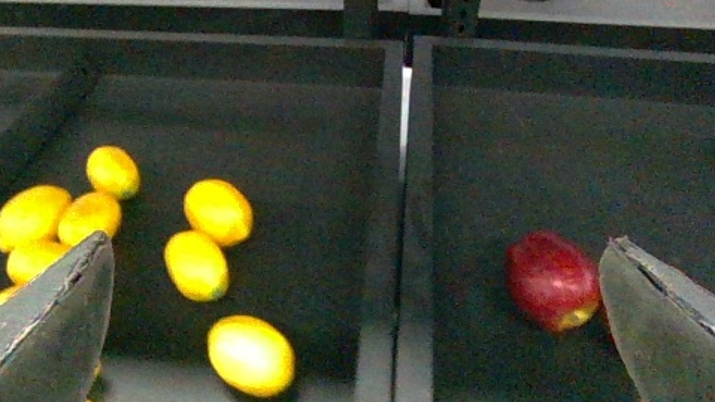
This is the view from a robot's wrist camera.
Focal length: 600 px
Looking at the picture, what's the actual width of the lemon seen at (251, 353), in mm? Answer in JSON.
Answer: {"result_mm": 74}
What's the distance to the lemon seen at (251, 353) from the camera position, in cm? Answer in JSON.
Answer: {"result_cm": 49.6}
